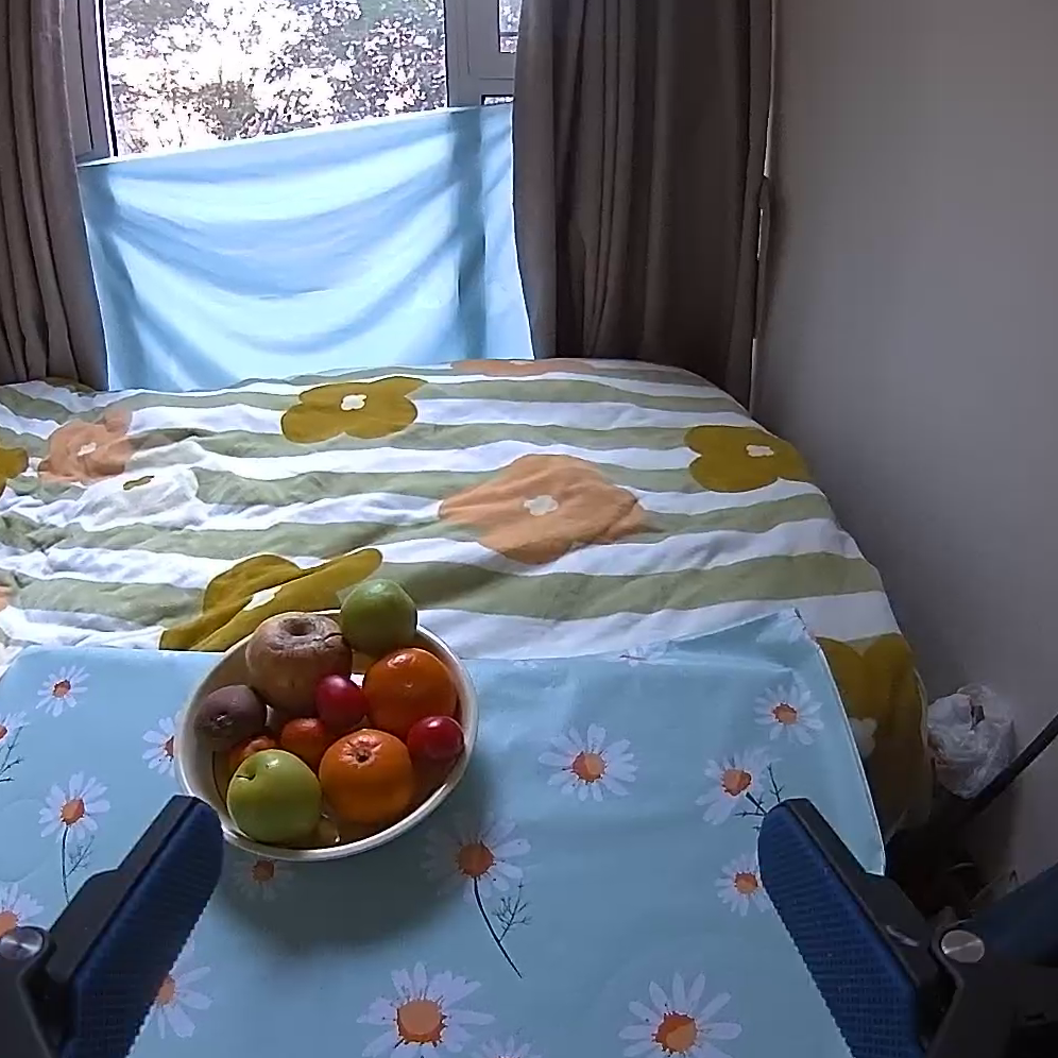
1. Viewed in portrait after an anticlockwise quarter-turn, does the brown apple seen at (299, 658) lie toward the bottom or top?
bottom
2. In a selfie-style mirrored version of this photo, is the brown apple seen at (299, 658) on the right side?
yes
